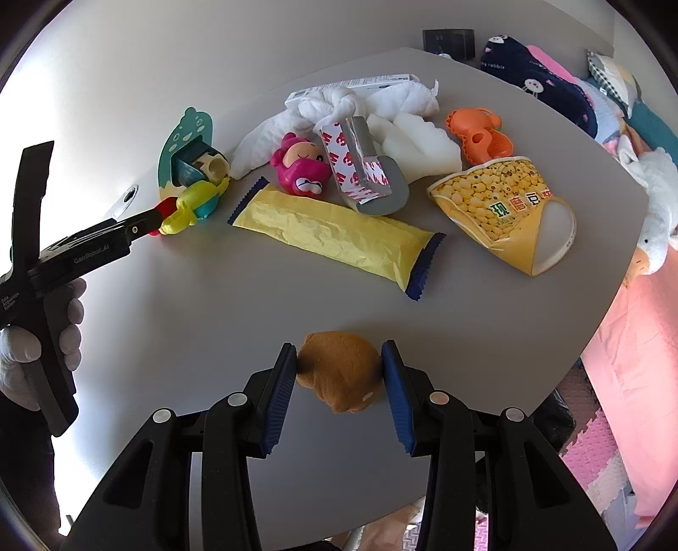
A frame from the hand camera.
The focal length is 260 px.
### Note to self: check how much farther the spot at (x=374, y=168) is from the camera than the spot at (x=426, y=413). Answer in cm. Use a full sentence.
Relative to the spot at (x=426, y=413), the spot at (x=374, y=168) is further back by 6 cm.

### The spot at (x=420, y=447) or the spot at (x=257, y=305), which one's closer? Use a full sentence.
Between the spot at (x=257, y=305) and the spot at (x=420, y=447), the one closer to the camera is the spot at (x=420, y=447).

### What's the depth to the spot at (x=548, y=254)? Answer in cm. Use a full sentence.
The spot at (x=548, y=254) appears at a camera distance of 12 cm.

